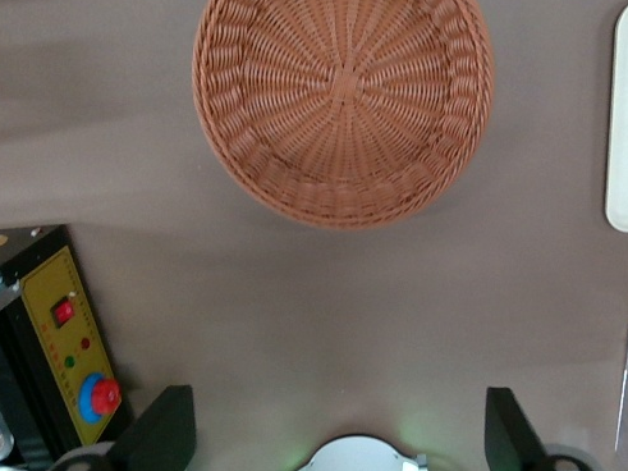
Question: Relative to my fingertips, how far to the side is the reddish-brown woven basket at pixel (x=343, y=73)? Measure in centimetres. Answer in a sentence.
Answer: That's 2.4 cm to the left.

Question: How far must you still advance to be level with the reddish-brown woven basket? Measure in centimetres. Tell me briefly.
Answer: 38.3 cm ahead.

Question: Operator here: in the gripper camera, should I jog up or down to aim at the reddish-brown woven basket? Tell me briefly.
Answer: Up in the wrist-cam view.

